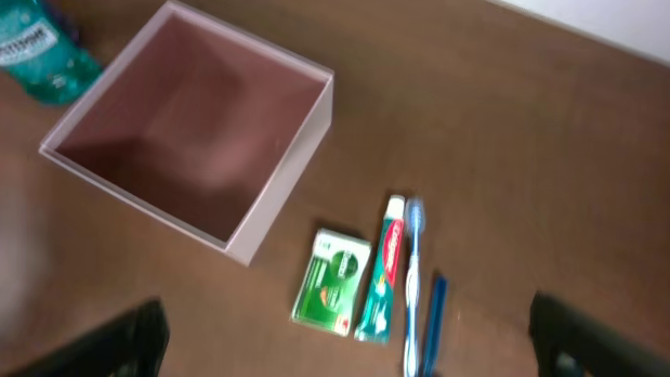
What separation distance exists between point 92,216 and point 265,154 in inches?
7.85

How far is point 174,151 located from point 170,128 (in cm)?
3.1

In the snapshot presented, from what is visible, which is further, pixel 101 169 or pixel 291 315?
pixel 101 169

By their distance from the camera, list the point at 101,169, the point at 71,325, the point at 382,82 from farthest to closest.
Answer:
the point at 382,82 > the point at 101,169 > the point at 71,325

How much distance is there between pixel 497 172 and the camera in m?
0.413

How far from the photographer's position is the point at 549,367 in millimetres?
85

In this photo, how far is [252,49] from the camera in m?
0.359

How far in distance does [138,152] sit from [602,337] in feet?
1.462

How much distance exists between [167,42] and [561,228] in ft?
1.588

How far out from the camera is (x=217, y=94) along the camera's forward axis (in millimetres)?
435

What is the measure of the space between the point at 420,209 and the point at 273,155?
0.583 ft

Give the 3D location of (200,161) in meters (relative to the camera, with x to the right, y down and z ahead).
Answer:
(-0.155, -0.031, 0.406)

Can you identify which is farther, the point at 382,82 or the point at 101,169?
the point at 382,82

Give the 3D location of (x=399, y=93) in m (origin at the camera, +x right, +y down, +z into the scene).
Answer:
(0.082, -0.120, 0.444)

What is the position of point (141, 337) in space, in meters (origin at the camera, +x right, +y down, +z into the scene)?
(-0.046, 0.035, 0.083)

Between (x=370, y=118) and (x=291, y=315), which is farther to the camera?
(x=370, y=118)

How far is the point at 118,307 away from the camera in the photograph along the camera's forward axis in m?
0.353

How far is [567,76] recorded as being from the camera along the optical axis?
0.462m

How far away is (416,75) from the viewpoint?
45.4cm

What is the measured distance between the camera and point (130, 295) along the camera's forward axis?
1.171 feet

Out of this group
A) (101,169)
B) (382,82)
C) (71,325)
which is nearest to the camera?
(71,325)

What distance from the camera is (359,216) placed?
39.1cm

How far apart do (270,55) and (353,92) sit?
0.125 m
